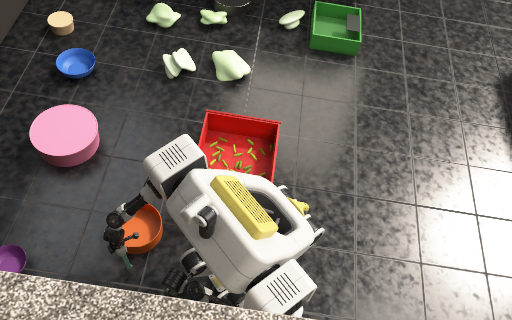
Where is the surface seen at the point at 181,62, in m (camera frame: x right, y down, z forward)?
(-0.484, -0.633, 3.035)

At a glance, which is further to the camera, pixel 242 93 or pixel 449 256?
pixel 242 93

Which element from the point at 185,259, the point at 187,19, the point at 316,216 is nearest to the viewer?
the point at 185,259

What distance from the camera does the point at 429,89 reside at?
3.291 m

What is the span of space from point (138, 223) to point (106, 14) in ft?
5.617

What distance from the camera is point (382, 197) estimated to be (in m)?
2.744

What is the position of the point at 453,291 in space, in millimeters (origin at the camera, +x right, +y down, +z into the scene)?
(1039, 692, 2461)

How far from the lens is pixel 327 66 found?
331.4cm

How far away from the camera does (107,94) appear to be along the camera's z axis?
2.963 metres

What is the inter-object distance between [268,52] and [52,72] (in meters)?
1.451

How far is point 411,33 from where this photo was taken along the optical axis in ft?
11.865

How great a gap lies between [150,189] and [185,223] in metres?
0.576

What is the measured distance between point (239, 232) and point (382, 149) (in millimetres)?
1785

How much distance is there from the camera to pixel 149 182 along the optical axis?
1.981 meters

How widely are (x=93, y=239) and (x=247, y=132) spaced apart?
1.070 m

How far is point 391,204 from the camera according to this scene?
8.935 ft

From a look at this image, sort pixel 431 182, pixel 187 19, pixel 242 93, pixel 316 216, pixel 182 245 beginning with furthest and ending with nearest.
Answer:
pixel 187 19 > pixel 242 93 > pixel 431 182 > pixel 316 216 > pixel 182 245

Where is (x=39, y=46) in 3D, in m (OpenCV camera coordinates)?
(-1.451, -0.761, 3.134)

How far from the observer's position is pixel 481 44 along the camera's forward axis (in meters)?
3.630

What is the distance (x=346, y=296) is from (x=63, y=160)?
5.522 feet

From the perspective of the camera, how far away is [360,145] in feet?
9.662

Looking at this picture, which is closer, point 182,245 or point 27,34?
point 182,245

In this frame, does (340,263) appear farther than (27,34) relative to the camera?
No
